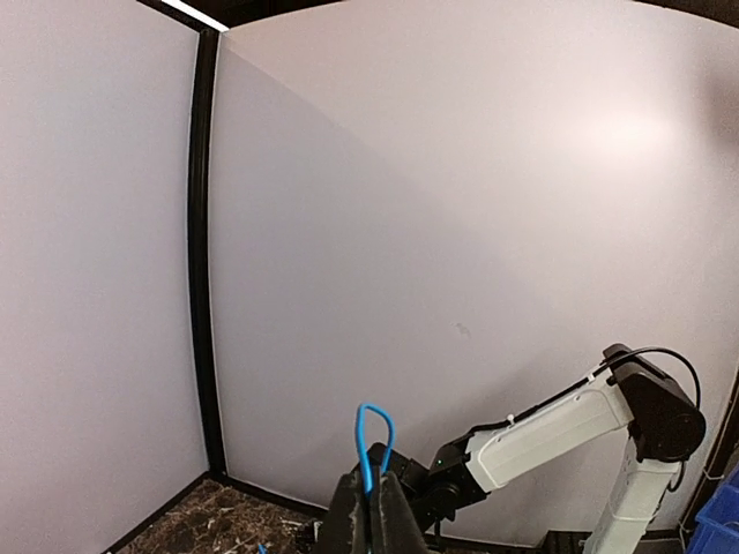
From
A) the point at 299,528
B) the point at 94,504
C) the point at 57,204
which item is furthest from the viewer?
the point at 299,528

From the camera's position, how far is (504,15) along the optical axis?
0.493m

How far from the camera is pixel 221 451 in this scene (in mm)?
809

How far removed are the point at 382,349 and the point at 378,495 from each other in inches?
22.53

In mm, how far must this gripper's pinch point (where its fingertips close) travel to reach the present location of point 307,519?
697

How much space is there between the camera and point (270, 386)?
73.7 centimetres

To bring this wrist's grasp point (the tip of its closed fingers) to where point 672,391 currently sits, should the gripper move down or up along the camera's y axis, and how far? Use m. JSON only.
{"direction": "down", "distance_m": 0.050}

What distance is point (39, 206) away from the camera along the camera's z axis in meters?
0.415

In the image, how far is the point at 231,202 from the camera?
0.704 m

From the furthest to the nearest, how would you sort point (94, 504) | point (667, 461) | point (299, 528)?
point (299, 528)
point (94, 504)
point (667, 461)

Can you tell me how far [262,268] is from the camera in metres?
0.701

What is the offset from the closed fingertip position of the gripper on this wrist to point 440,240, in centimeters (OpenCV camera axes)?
(11.9, -11.1, 49.6)

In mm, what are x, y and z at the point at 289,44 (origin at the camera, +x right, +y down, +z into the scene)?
(-126, -418, 616)

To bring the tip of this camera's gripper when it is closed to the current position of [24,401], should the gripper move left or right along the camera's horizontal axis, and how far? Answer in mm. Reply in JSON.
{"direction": "left", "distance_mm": 471}

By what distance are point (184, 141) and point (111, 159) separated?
0.180 metres

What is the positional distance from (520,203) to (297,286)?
390mm

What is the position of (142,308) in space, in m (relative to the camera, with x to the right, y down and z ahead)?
(-0.381, 0.053, 0.624)

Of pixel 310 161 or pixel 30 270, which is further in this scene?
pixel 310 161

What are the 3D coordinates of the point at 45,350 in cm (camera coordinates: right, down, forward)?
(-45.0, 10.3, 43.7)

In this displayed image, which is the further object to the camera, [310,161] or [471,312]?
[310,161]

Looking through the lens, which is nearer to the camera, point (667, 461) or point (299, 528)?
point (667, 461)

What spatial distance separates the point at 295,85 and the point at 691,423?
72.8cm

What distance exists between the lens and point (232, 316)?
74.3cm

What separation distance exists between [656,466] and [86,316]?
0.764 metres

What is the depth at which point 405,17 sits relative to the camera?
1.784ft

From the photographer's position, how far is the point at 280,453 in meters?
0.759

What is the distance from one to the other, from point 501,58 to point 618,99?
189mm
